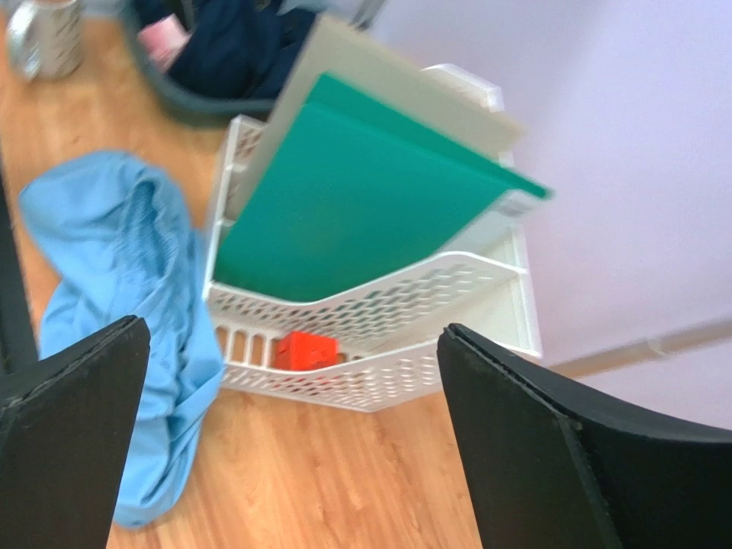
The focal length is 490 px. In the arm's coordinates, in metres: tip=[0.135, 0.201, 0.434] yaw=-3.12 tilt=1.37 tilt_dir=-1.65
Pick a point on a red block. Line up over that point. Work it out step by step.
Red block: at (306, 349)
Where the gripper would land: (121, 460)
Error right in the image: about 0.178 m
Error up in the image: about 0.122 m
Image right, in the arm's axes = (cos(yaw), sin(yaw)) = (cos(-3.12), sin(-3.12)) = (-1.000, -0.022)
Image up, in the arm's axes = (-sin(yaw), cos(yaw)) = (0.022, -1.000)
Move = error right * image right + error up * image up = 0.178 * (-1.000, -0.022) + 0.122 * (0.022, -1.000) = (-0.175, -0.126) m
Target = tip + move = (0.135, 0.201) + (-0.175, -0.126) = (-0.040, 0.075) m
Distance to move = sqrt((-0.175)^2 + (-0.126)^2) = 0.216 m
Lined up before the move (within 0.02 m)? 0.216 >= 0.02, so no
